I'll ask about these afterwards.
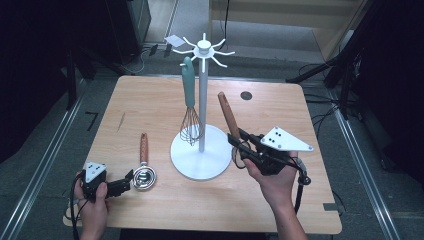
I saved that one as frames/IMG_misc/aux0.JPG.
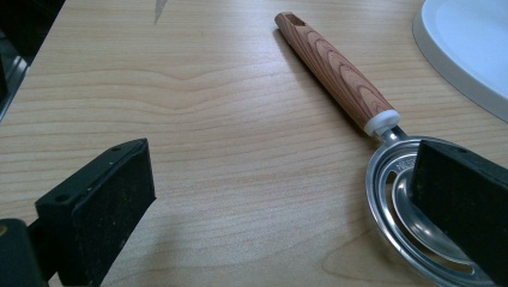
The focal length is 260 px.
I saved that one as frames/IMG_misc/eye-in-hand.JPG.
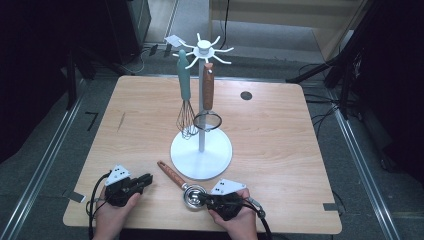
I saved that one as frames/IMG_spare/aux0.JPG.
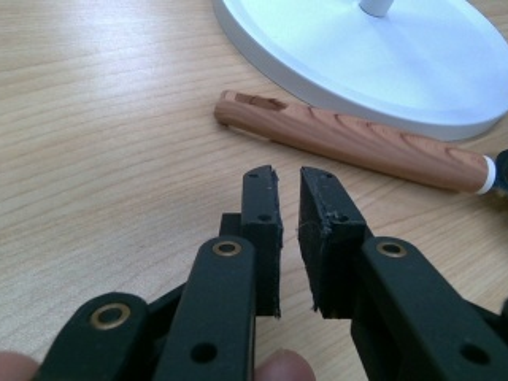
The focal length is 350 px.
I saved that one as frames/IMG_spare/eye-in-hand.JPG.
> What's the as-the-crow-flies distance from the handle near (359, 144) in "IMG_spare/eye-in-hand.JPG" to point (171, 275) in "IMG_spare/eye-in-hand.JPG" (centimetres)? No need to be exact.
Roughly 9 cm
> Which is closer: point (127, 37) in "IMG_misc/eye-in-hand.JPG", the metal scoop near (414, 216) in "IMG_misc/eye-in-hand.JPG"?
The metal scoop near (414, 216) in "IMG_misc/eye-in-hand.JPG"
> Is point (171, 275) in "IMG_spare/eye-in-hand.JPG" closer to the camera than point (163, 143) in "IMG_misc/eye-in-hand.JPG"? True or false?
True
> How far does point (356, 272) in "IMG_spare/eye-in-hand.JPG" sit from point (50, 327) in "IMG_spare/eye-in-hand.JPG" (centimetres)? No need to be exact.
Roughly 8 cm
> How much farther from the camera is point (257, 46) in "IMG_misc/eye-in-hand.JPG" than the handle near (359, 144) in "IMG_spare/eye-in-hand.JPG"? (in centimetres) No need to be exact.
5 cm
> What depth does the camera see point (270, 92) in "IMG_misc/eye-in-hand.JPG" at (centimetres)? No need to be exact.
Roughly 16 cm
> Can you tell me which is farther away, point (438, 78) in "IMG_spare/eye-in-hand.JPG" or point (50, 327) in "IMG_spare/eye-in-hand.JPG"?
Point (438, 78) in "IMG_spare/eye-in-hand.JPG"
